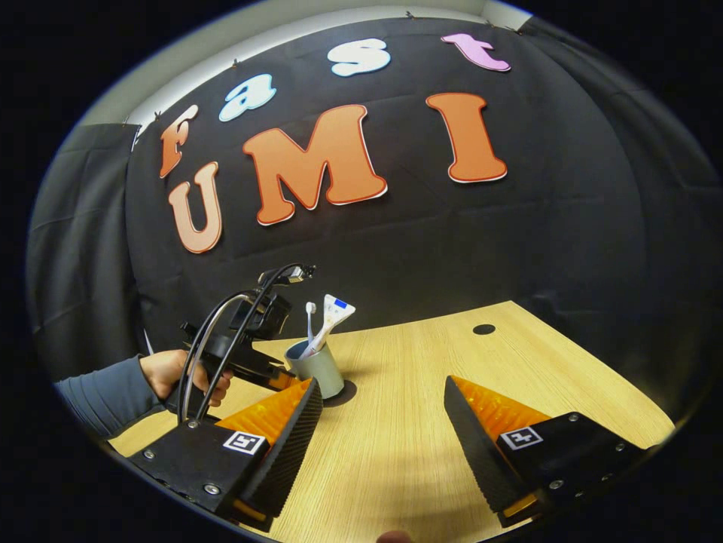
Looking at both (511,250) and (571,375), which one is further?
(511,250)

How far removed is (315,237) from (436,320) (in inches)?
15.85

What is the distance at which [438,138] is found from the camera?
1.601ft

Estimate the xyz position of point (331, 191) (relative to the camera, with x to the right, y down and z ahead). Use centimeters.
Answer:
(-7.6, -22.7, 57.2)

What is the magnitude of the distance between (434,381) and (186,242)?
2.919 feet

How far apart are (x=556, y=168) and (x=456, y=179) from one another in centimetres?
31.2

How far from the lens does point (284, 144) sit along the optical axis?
0.551m

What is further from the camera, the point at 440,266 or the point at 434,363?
the point at 440,266

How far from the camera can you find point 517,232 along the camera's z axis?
52.2 cm

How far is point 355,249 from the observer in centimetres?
61.1

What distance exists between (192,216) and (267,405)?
2.725 ft

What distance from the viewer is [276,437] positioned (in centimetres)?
7.6

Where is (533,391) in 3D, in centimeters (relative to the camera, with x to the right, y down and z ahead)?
(24.5, 19.4, 24.0)

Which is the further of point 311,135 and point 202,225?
point 202,225

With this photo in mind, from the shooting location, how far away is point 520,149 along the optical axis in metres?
0.447

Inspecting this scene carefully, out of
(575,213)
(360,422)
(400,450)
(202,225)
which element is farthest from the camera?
(202,225)

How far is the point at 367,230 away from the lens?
1.939 feet

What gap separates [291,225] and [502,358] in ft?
1.978

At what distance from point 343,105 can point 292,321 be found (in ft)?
2.369

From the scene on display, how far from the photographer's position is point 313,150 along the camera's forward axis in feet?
1.792

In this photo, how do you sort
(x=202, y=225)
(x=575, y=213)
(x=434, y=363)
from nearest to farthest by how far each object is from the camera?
(x=434, y=363)
(x=575, y=213)
(x=202, y=225)

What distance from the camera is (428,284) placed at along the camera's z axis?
60.8 cm

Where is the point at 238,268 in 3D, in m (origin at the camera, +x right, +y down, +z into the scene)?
(-0.384, -0.012, 0.684)
